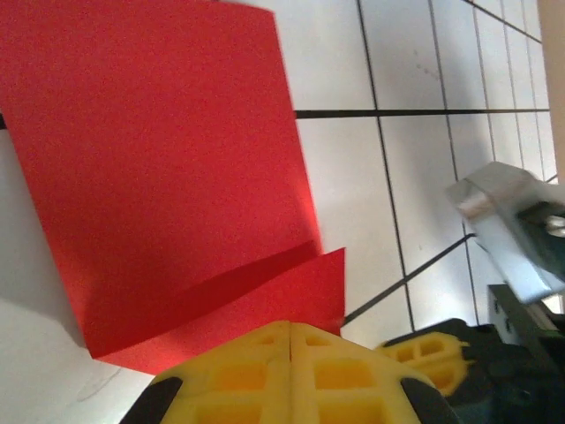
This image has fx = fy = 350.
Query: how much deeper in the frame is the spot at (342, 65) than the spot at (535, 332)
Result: Something like 5.0 cm.
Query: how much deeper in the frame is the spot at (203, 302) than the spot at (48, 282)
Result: Something like 2.8 cm.
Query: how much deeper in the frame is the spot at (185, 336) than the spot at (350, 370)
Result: Something like 4.1 cm.
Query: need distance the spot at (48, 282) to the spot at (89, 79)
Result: Around 5.7 cm.
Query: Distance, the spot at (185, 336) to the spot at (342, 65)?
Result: Roughly 14.8 cm in a straight line.
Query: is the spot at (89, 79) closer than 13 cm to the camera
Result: Yes.
